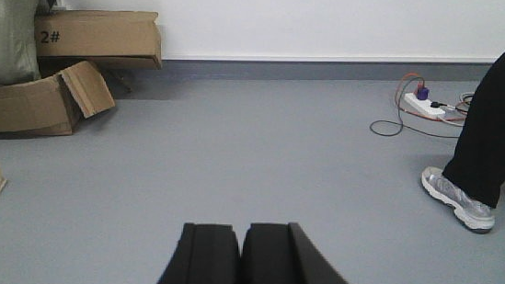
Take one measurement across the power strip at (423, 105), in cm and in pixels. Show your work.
True span ≈ 20.7 cm
Edges: (404, 96), (443, 116)
Span in pixels = √((443 - 404)² + (116 - 96)²) = 44 px
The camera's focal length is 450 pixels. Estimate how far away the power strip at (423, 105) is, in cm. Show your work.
Depth = focal length · true span / span in pixels = 450 · 20.7 / 44 = 211.7 cm
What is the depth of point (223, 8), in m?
2.20
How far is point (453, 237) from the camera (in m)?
1.44
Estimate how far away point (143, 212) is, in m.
1.50
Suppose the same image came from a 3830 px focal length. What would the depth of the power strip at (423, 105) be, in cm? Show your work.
Depth = focal length · true span / span in pixels = 3830 · 20.7 / 44 = 1801.8 cm
